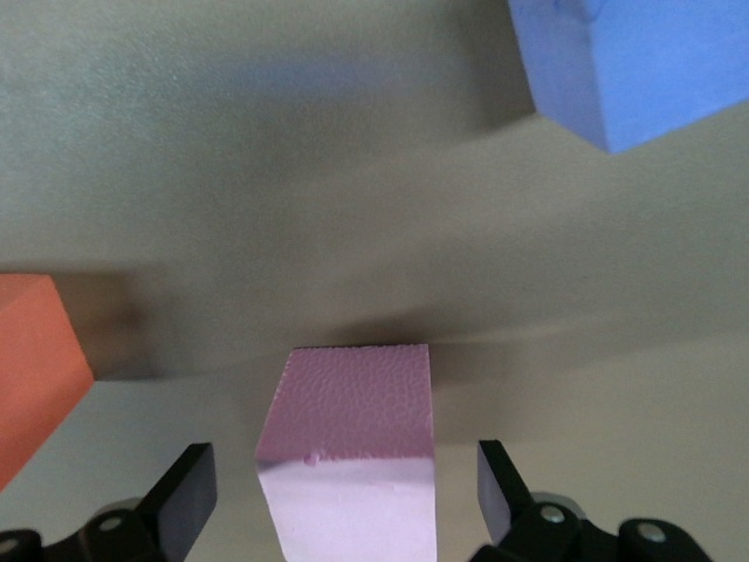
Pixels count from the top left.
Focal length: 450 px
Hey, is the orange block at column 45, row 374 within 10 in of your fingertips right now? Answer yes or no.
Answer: Yes.
